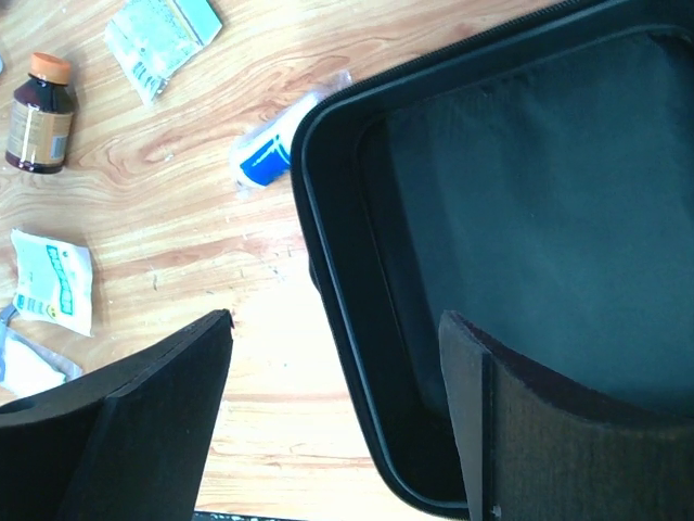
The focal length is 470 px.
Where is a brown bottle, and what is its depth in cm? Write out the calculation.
Position in the image: (41, 105)
Edge pixels: (30, 170), (52, 56)
Size in the image = sqrt((52 - 30)^2 + (170 - 56)^2) = 116 px
True size: about 10.1 cm
Distance = focal length * true size / size in the image = 470 * 10.1 / 116 = 40.9 cm
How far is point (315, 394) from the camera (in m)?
0.398
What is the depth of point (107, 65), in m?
0.403
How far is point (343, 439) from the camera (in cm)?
39.7
